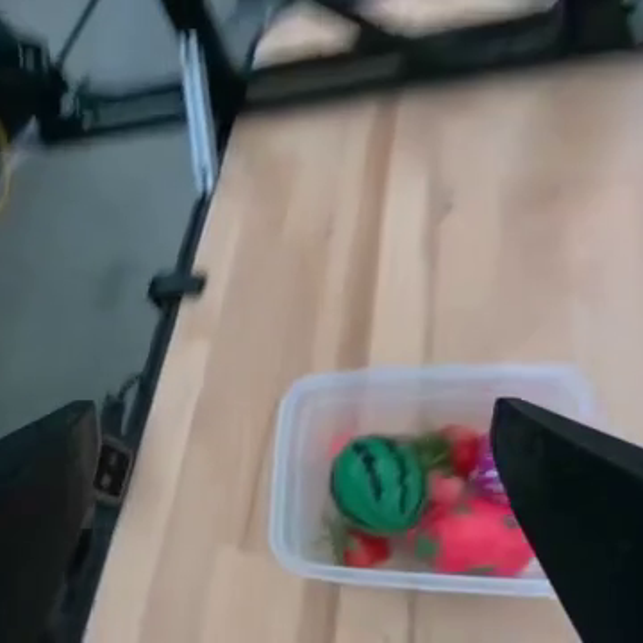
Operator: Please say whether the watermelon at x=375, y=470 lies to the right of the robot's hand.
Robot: yes
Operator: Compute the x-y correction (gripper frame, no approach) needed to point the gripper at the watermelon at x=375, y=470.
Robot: right: 0.068 m / down: 0.139 m
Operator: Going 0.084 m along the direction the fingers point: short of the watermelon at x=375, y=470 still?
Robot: yes
